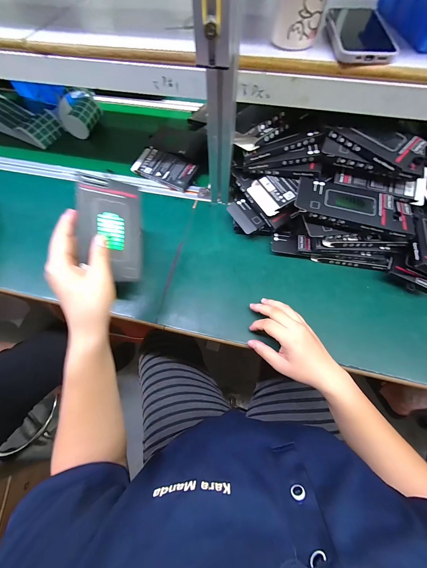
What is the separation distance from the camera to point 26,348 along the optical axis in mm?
712

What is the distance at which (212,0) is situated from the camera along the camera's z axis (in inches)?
8.70

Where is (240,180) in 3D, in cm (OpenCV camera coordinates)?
(5.2, -20.3, 43.7)

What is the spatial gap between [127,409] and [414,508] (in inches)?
39.98

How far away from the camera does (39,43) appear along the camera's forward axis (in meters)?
0.350

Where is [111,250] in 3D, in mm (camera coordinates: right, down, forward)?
(-130, -43, 285)

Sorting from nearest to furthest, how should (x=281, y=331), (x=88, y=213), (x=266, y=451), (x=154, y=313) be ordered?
(x=266, y=451) < (x=88, y=213) < (x=281, y=331) < (x=154, y=313)

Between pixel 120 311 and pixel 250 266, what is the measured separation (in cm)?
25.6

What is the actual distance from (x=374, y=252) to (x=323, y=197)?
5.42 inches

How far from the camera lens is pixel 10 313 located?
30.55 inches

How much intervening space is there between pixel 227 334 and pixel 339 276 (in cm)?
23.6

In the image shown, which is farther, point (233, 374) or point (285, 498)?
point (233, 374)

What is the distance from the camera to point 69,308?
9.78 inches

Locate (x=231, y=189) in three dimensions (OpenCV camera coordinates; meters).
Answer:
(0.039, -0.204, 0.479)

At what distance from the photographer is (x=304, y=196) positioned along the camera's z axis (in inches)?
14.68

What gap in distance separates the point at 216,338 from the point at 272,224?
9.33 inches

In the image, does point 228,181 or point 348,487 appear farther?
point 228,181

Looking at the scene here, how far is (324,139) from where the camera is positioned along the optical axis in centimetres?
37.6

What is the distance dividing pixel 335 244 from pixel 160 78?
39.7cm

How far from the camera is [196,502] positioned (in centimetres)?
19.4

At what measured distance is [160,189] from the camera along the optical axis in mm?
513

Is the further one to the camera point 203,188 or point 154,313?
point 203,188

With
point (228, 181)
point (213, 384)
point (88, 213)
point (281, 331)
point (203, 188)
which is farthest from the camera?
point (213, 384)
